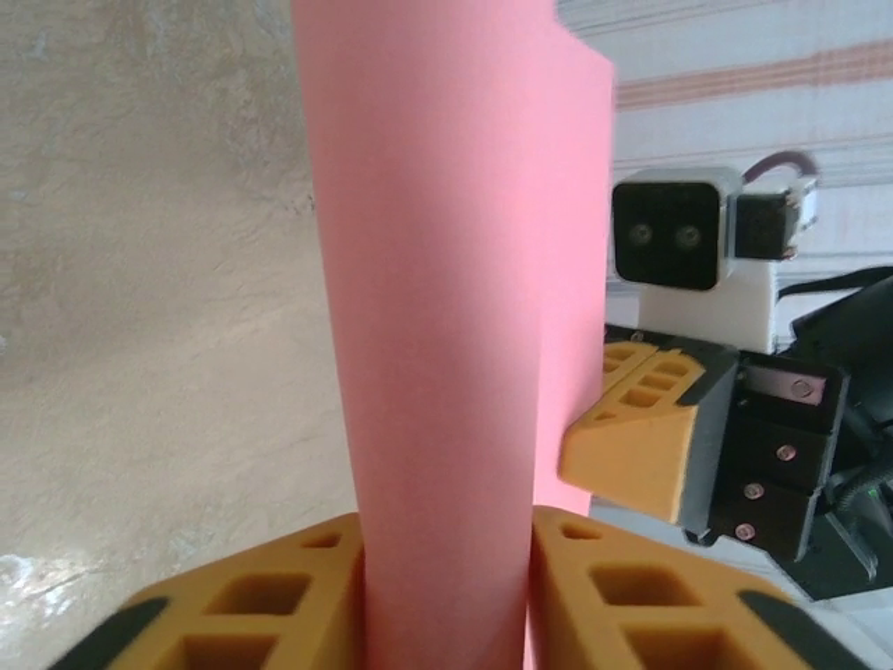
Query: What's the camera depth reading for the pink paper sheet at (448,175), in millimetres?
Result: about 55 millimeters
